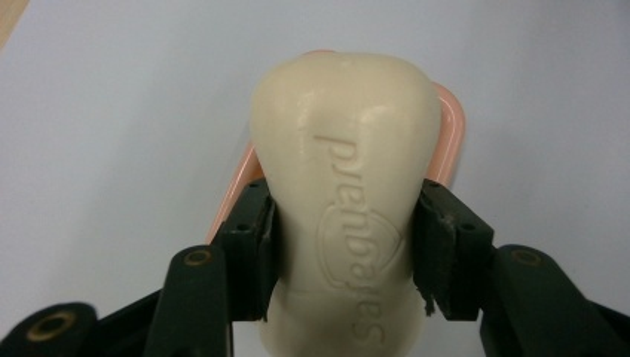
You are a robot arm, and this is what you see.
Distance to the spot at (537, 240) exceeds distance to the spot at (373, 223) by how much? Report lengths in mm. No need to be exact.

The spot at (537, 240) is 76 mm farther back.

Depth to the spot at (251, 26), please. Report lengths in mm. No need to be exact.

Roughly 200 mm from the viewpoint.

I want to know how far the spot at (45, 298) is from the camera. Report lengths in mm. No need to be exact.

About 181 mm.

Does the spot at (514, 241) sit beyond the 230 mm mark from the camera?

Nope.

Find the distance between the spot at (39, 139) and the camera. Report lengths in mm. No need to be exact.

Approximately 203 mm.

For the log: distance between the spot at (115, 43) and the spot at (537, 240)? Report lengths in mm. No need to be exact.

Looks like 273 mm.

